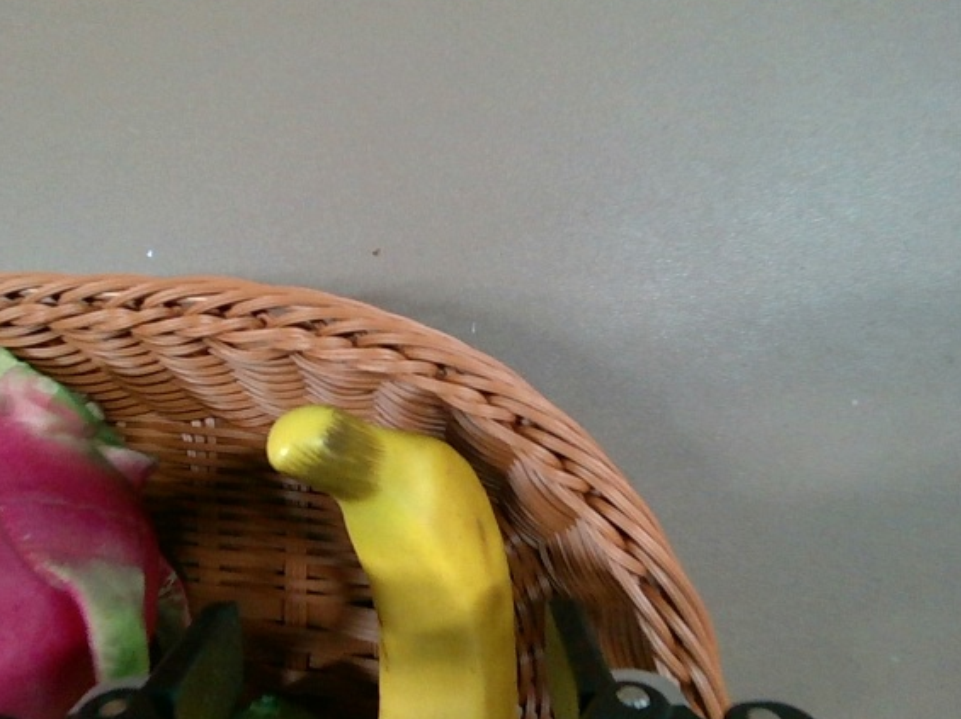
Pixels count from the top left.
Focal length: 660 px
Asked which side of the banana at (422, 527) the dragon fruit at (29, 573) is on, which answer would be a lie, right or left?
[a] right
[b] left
[a] right
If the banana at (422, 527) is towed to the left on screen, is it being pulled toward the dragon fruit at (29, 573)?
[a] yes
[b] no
[a] yes
